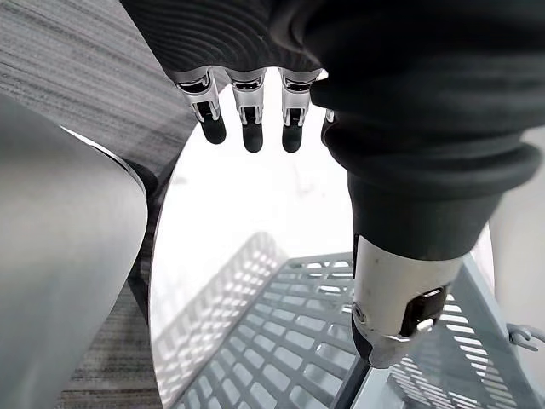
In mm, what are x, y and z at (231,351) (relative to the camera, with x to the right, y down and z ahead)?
(-50, 144, 266)

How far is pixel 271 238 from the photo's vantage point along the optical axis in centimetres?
33.5

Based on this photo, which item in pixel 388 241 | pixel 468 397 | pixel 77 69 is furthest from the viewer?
pixel 77 69

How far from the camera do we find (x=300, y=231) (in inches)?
14.22

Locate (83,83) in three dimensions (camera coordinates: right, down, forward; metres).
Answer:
(-0.427, -0.281, 0.562)

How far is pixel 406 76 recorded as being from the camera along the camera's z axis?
0.04 m

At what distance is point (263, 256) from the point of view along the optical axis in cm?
32.6

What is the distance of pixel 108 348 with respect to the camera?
0.56 m

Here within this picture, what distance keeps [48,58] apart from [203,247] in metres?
0.59

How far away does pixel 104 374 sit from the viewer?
0.55 metres

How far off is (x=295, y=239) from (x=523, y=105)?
31.6 centimetres

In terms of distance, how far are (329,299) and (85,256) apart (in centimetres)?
18.2

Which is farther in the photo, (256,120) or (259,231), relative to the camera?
(259,231)

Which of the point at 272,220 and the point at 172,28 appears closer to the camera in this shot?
the point at 172,28

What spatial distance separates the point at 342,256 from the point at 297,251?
0.325 ft

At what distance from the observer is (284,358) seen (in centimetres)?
21.1

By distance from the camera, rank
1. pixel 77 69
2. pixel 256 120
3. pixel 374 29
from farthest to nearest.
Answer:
pixel 77 69, pixel 256 120, pixel 374 29

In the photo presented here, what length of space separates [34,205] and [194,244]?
17.9cm

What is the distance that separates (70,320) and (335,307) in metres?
0.18

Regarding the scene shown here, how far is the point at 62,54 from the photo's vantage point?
549mm

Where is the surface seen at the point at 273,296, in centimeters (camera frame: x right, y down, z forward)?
(-0.7, 9.5, 29.0)

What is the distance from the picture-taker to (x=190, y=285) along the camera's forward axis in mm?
275

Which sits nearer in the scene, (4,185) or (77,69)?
(4,185)
